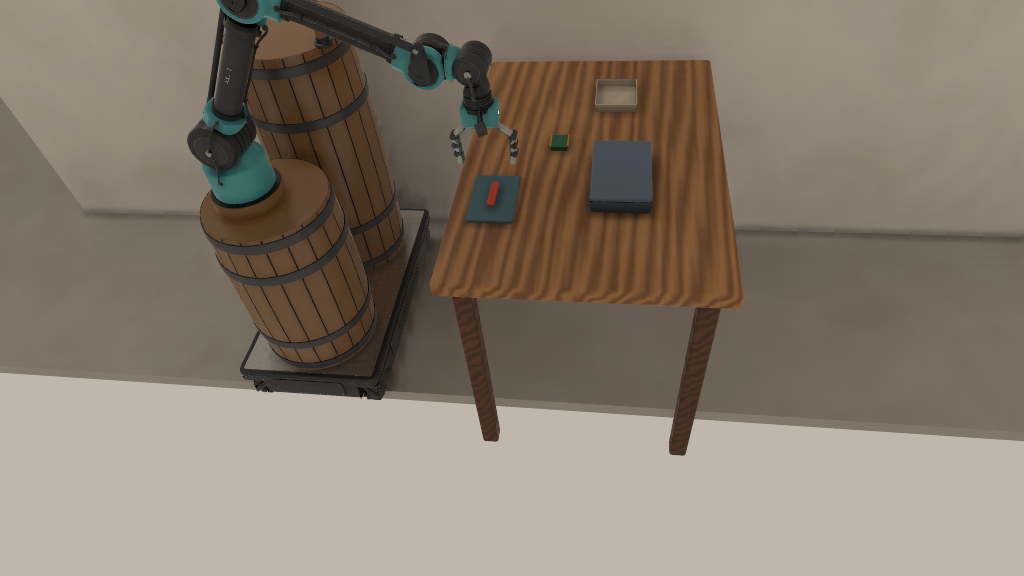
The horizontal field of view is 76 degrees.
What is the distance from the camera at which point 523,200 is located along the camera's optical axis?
1.672 meters

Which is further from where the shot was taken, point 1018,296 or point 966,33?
point 1018,296

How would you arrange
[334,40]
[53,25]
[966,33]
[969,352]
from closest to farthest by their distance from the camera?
1. [334,40]
2. [966,33]
3. [969,352]
4. [53,25]

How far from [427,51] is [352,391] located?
120.9 cm

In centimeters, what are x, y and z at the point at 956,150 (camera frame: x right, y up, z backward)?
(153.0, 47.3, -225.8)

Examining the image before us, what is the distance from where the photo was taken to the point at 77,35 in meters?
2.355

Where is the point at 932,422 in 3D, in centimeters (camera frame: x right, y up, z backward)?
(129.3, -41.4, -201.7)

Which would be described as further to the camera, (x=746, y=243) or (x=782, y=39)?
(x=746, y=243)

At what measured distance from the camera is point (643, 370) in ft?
7.309

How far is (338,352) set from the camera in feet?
6.909

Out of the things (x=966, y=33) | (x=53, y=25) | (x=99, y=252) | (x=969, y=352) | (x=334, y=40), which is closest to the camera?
(x=334, y=40)

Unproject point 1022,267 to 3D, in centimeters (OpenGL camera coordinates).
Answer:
(186.6, 7.5, -239.8)

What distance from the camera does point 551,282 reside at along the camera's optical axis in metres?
1.475

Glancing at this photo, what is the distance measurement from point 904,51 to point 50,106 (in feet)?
10.196

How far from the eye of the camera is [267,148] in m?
2.042

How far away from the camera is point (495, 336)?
2.376m

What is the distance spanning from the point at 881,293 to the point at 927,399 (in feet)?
1.466

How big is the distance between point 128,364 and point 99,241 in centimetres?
80.4

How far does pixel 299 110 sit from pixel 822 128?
172.2 centimetres

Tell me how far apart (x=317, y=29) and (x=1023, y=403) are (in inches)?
90.00

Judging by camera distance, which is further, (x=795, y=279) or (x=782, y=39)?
(x=795, y=279)

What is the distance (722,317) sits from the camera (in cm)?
235.3

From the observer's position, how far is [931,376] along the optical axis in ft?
6.972
